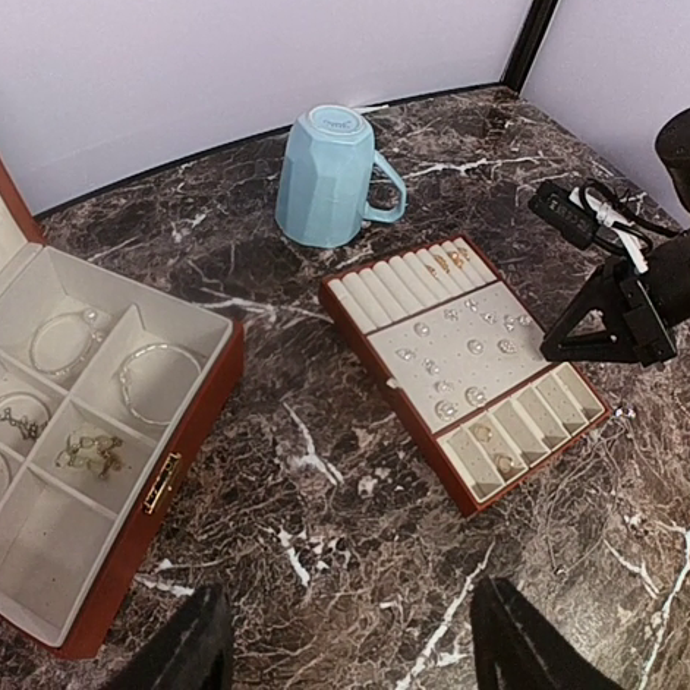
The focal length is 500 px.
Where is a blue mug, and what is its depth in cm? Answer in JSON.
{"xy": [330, 161], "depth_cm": 38.0}
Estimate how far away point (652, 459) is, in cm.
37.6
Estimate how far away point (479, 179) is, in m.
0.556
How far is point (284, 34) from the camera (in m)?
0.480
